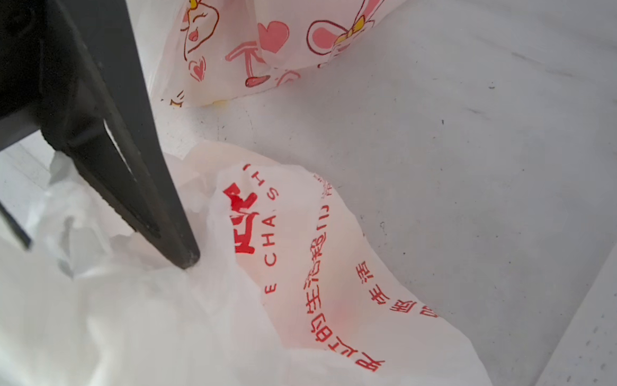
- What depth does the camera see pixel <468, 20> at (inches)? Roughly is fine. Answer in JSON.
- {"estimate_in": 14}
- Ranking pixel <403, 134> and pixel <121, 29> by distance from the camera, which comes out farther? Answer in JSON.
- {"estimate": "pixel <403, 134>"}
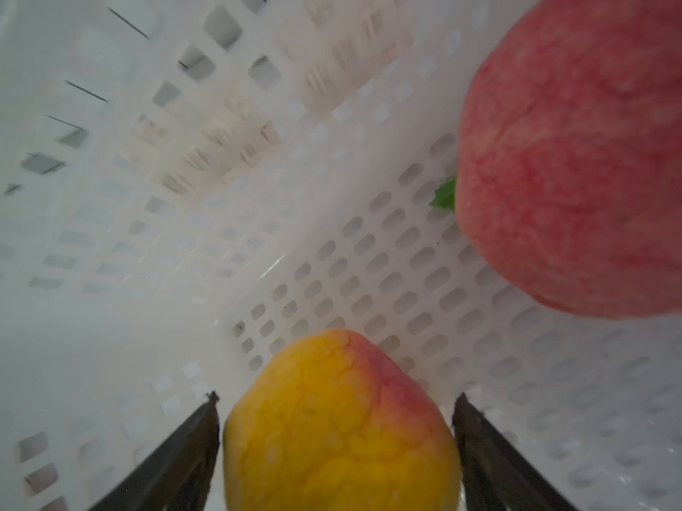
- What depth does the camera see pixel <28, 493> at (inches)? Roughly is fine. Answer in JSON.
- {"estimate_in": 3}
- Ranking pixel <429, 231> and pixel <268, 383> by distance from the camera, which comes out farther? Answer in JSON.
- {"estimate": "pixel <429, 231>"}
